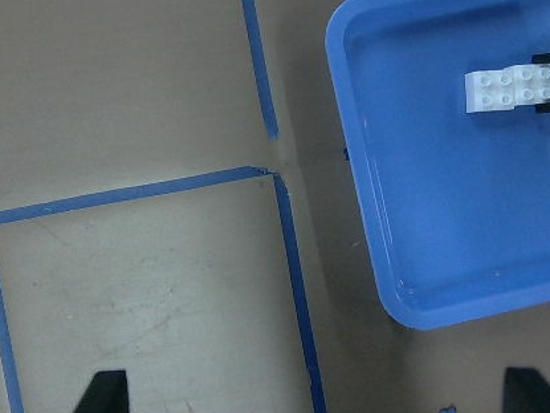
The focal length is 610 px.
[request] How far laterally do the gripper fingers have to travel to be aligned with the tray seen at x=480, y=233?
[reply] 0.159 meters to the right
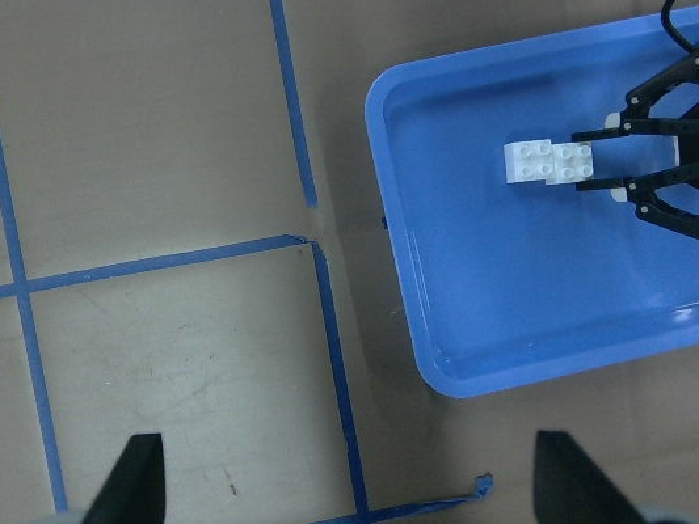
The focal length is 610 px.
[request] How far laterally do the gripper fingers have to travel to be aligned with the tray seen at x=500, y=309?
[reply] 0.148 meters to the right
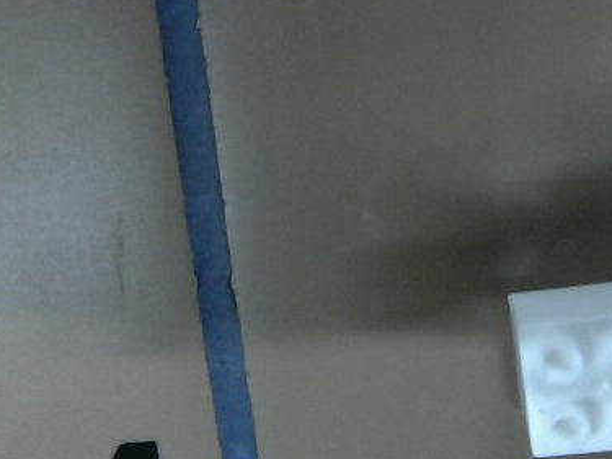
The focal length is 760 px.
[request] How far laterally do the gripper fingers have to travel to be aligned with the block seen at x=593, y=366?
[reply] 0.043 meters to the right
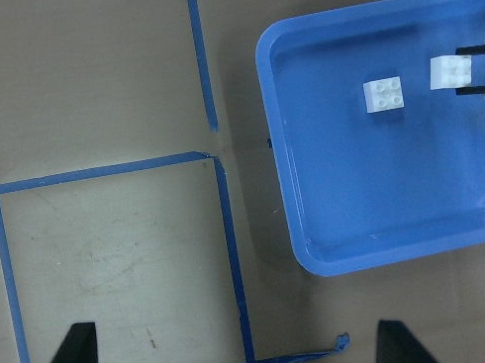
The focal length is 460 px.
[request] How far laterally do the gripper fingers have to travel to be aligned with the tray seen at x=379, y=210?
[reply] 0.178 meters to the right
